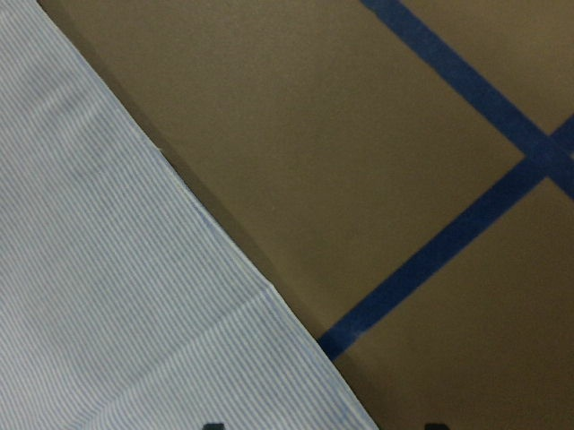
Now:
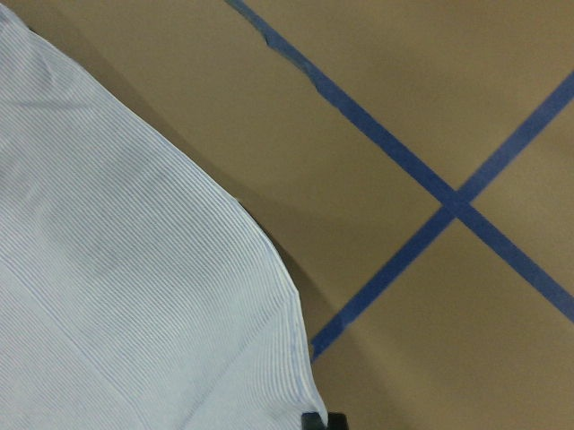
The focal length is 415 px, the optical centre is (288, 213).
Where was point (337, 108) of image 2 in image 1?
[374, 13]
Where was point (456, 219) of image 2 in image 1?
[546, 178]
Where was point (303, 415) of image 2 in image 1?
out of view
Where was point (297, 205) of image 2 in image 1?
[304, 149]
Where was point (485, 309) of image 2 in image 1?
out of view
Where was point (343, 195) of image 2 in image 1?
[373, 137]
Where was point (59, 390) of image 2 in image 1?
out of view
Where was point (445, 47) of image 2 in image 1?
out of view
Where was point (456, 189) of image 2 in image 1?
[549, 133]
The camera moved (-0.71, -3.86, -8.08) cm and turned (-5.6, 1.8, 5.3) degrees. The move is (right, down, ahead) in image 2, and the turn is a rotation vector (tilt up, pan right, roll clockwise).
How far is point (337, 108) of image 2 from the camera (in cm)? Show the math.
Same point in image 1: (374, 13)
Lens distortion: small
With the camera's turn undone = (374, 13) rotated by (5.6, -1.8, -5.3) degrees = (343, -45)
Shift in y = -45 - 108 = -153 px
Pixels from centre = -45 - 213 = -258 px
Depth = (focal length * move down - pixels from centre * move ahead) / shift = (415 * (-3.86) - (-258) * (-8.08)) / (-153) = (-1601.9 - 2084.64) / (-153) = -3686.54 / (-153) = 24.1 cm
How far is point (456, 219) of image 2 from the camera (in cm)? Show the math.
Same point in image 1: (546, 178)
Lens distortion: small
With the camera's turn undone = (546, 178) rotated by (5.6, -1.8, -5.3) degrees = (526, 115)
Shift in y = 115 - 219 = -104 px
Pixels from centre = 115 - 213 = -98 px
Depth = (focal length * move down - pixels from centre * move ahead) / shift = (415 * (-3.86) - (-98) * (-8.08)) / (-104) = (-1601.9 - 791.84) / (-104) = -2393.74 / (-104) = 23.0 cm
